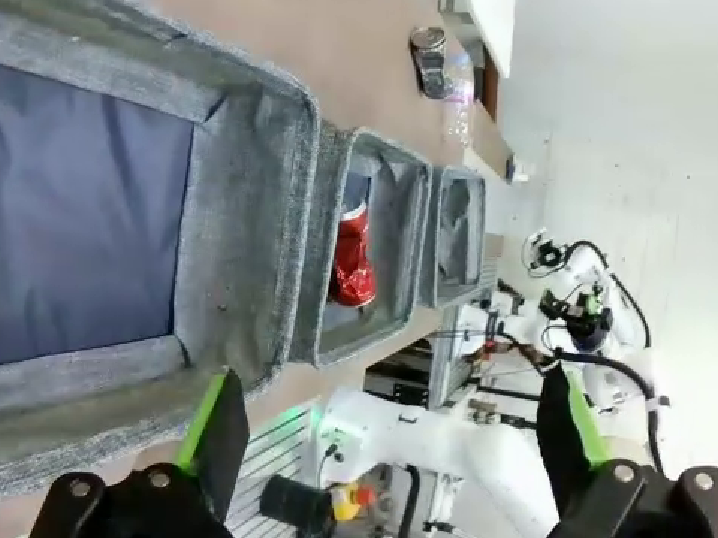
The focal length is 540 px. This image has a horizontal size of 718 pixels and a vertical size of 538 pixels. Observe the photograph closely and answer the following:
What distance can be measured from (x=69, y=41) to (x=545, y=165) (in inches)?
147.39

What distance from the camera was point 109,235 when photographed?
1.062 feet

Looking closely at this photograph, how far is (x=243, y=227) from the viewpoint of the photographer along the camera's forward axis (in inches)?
15.97

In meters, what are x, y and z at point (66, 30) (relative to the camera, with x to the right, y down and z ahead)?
(-0.159, -0.127, 0.244)

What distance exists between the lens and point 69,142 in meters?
0.280

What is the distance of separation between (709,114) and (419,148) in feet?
10.930

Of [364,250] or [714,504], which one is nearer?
[714,504]

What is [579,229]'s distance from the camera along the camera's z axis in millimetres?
3528

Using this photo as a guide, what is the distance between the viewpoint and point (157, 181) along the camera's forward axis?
355 millimetres

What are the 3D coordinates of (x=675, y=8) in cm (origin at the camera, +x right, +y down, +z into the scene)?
(191.6, -155.1, 260.5)

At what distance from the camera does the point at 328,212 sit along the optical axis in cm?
44.0

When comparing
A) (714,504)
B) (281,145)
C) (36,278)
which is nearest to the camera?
(714,504)

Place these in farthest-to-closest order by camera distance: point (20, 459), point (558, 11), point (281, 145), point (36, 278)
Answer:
point (558, 11) → point (281, 145) → point (36, 278) → point (20, 459)

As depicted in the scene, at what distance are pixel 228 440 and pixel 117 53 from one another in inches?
10.31

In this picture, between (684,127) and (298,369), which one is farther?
(684,127)

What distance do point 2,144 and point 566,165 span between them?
3.770 meters

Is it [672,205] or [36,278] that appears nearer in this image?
[36,278]

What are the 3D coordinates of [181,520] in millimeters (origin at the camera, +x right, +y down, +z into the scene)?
(-32, 47, 89)

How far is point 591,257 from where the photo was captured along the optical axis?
1.969 meters

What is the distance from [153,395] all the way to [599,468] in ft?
1.055

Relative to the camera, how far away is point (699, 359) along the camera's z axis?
123.75 inches

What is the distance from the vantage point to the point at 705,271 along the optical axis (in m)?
3.137

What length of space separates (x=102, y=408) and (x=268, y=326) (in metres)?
0.138
